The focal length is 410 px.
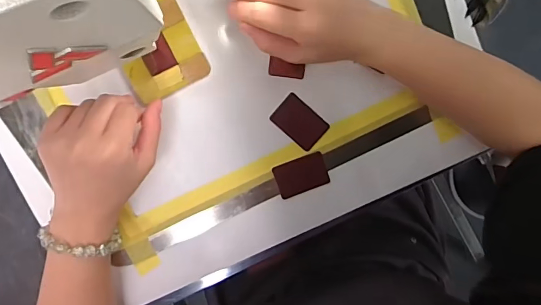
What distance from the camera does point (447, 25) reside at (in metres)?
0.414

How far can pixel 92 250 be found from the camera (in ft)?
1.120

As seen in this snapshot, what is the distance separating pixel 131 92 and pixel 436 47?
11.11 inches

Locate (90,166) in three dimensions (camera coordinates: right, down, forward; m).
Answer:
(-0.133, 0.010, 0.307)

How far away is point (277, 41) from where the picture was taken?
1.074ft

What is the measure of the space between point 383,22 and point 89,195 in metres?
0.277

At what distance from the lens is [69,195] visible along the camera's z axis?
13.01 inches

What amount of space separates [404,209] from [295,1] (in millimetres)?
372

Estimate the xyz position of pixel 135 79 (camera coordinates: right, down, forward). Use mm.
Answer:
(-125, -67, 382)

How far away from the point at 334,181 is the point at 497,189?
149 millimetres

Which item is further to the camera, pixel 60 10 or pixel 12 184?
pixel 12 184

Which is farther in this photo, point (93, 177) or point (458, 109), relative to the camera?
point (458, 109)

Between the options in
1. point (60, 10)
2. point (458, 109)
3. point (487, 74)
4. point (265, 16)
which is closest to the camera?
point (60, 10)

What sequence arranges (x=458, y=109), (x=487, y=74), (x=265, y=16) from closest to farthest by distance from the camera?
(x=265, y=16)
(x=487, y=74)
(x=458, y=109)

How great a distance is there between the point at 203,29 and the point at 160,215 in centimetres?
18.4

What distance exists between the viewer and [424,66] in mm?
394

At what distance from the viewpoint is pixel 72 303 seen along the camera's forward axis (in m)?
0.352

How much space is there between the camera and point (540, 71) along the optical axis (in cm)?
44.3

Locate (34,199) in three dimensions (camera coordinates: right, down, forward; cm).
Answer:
(-22.8, 4.5, 40.0)

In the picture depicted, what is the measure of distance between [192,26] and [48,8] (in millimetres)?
250

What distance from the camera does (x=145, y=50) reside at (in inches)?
11.17

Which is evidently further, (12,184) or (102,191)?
(12,184)

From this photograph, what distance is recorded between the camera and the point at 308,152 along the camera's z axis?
1.364 feet
